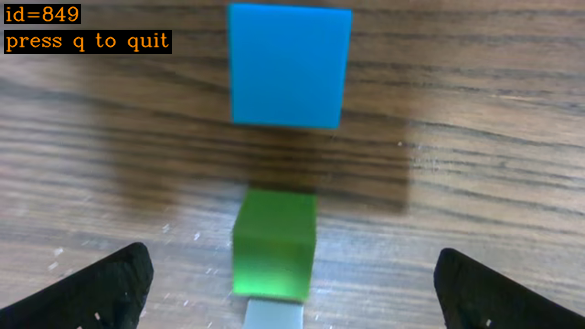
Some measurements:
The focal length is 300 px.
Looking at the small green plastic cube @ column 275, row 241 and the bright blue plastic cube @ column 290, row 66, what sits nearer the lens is the bright blue plastic cube.
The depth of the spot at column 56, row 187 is 0.119m.
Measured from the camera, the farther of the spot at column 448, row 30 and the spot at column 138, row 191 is the spot at column 138, row 191.
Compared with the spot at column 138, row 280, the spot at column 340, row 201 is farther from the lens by 0.024m.
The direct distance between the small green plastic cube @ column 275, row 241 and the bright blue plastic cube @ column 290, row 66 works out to 0.051m.
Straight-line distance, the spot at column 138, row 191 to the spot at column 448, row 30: 0.122m.
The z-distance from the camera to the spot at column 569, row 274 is 0.126m.
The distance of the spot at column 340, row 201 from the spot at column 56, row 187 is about 0.114m.
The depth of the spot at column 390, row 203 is 0.115m.
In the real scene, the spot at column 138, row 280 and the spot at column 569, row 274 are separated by 0.168m, point to point.
